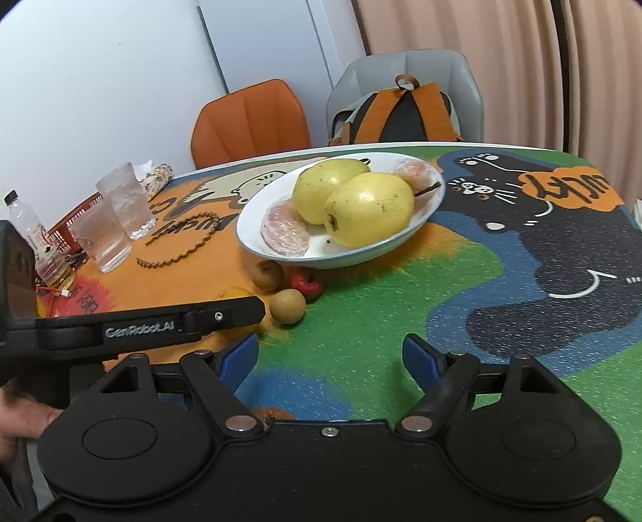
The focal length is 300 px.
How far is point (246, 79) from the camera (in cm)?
105.1
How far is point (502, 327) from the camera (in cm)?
17.1
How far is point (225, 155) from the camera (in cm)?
109.7
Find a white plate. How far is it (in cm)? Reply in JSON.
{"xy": [340, 256], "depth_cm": 20.6}
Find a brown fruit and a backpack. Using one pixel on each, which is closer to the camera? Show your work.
Brown fruit: pixel (288, 303), depth ≈ 20.9 cm
Backpack: pixel (420, 113), depth ≈ 63.8 cm
Comparison: 20.9 < 63.8
Answer: brown fruit
